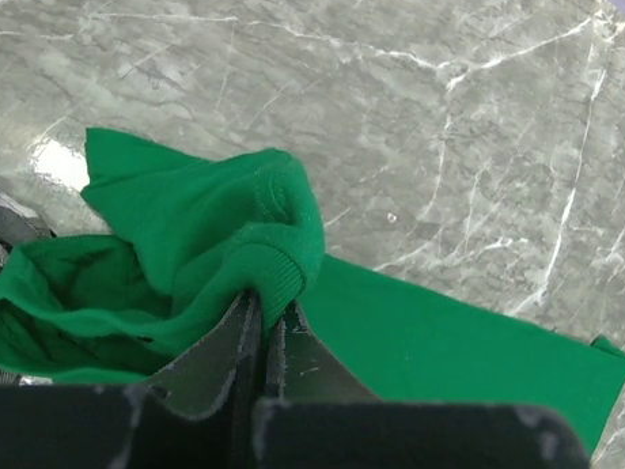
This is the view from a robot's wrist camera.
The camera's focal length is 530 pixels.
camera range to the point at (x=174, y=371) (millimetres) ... 85
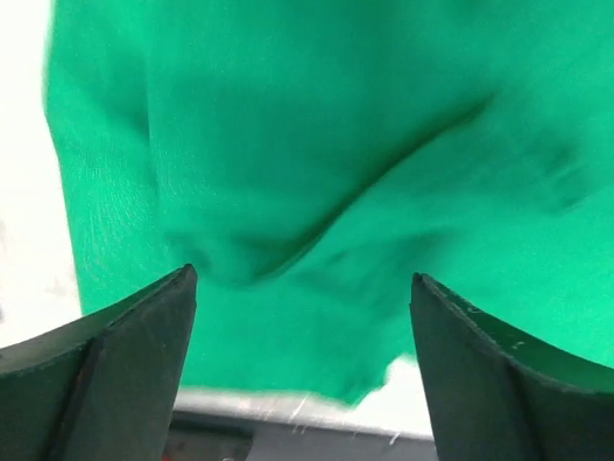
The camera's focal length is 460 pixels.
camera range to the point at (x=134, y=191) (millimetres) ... 200
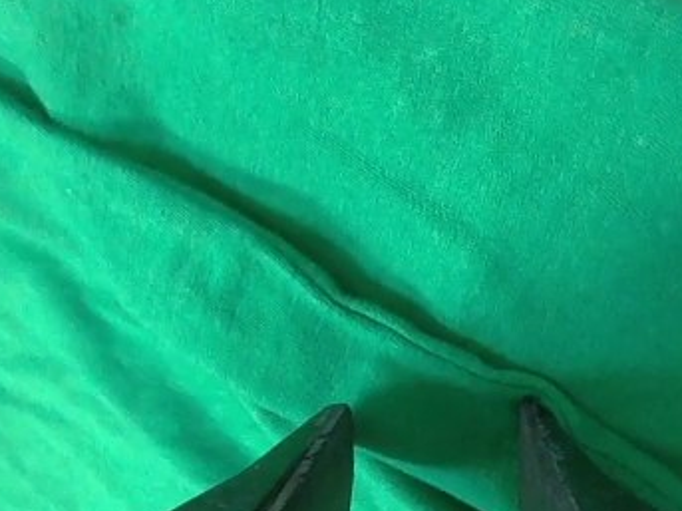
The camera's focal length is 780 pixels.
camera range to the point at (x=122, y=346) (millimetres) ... 202
